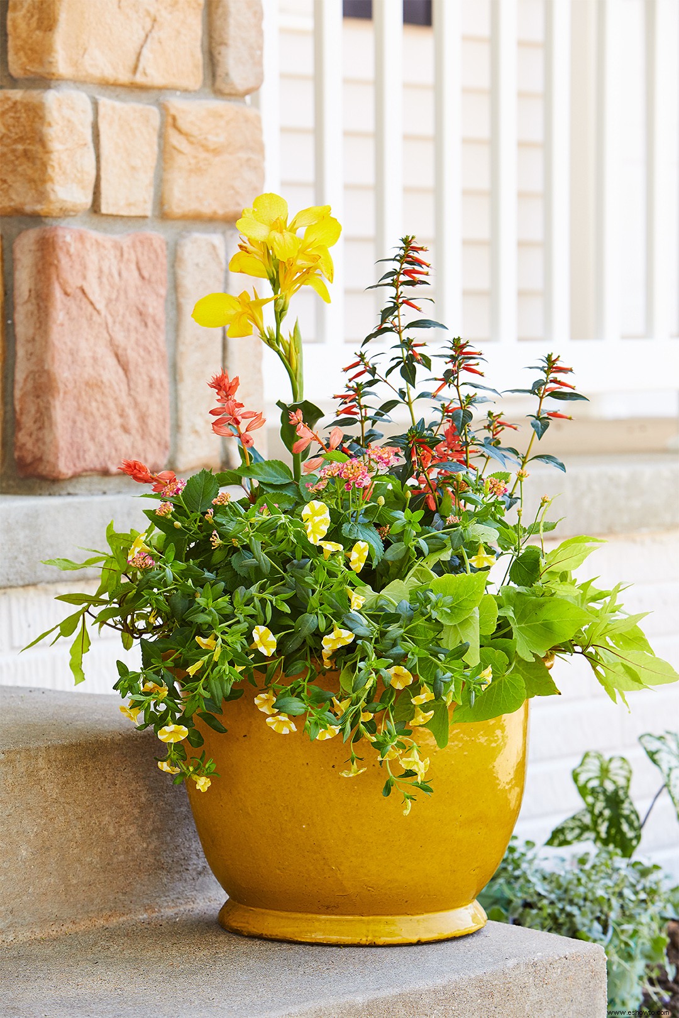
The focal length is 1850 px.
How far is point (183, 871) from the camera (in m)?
2.512
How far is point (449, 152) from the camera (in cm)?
387.3
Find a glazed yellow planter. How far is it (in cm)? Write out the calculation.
Pixel: (355, 832)
Endpoints: (200, 836), (511, 830)
Size in pixels = sqrt((511 - 200)^2 + (836 - 830)^2) = 311 px
Real size: about 37.6 cm
Distance = focal length * real size / size in pixels = 1850 * 37.6 / 311 = 223.7 cm
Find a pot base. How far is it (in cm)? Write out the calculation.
Pixel: (349, 924)
Endpoints: (219, 922), (483, 924)
Size in pixels = sqrt((483 - 219)^2 + (924 - 922)^2) = 264 px
Real size: about 32.4 cm
Distance = focal length * real size / size in pixels = 1850 * 32.4 / 264 = 227.0 cm
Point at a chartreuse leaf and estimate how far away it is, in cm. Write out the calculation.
Pixel: (496, 691)
Endpoints: (478, 720), (508, 661)
Size in pixels = sqrt((508 - 478)^2 + (720 - 661)^2) = 66 px
Real size: about 7.8 cm
Distance = focal length * real size / size in pixels = 1850 * 7.8 / 66 = 218.6 cm
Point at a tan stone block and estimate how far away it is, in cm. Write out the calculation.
Pixel: (90, 352)
Endpoints: (88, 230), (90, 472)
Size in pixels = sqrt((90 - 88)^2 + (472 - 230)^2) = 242 px
Real size: about 39.4 cm
Distance = focal length * real size / size in pixels = 1850 * 39.4 / 242 = 301.2 cm
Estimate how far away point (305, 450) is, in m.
2.268
